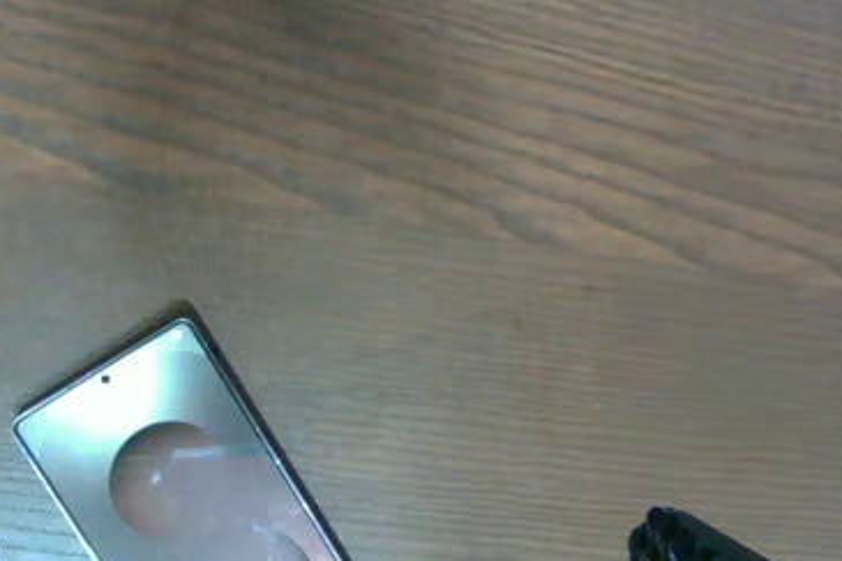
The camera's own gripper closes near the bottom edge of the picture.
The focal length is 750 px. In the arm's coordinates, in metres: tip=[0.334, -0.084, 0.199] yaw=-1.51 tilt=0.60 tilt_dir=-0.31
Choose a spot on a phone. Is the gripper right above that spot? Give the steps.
Phone: at (148, 444)
Going straight down, the gripper lands at: (185, 422)
Gap right in the picture ≈ -0.013 m
Gap up in the picture ≈ -0.008 m
Picture right, in the arm's axes = (cos(yaw), sin(yaw)) = (cos(-1.51), sin(-1.51)) = (0.061, -0.998)
Picture up, in the arm's axes = (-sin(yaw), cos(yaw)) = (0.998, 0.061)
Move = gap right × picture right + gap up × picture up = -0.013 × (0.061, -0.998) + (-0.008) × (0.998, 0.061) = (-0.009, 0.012) m
Goal = tip + move = (0.334, -0.084) + (-0.009, 0.012) = (0.325, -0.072) m
Length of the move = √((-0.009)² + 0.012²) = 0.015 m
Lined up (within 0.02 m)? 0.015 < 0.02, so yes
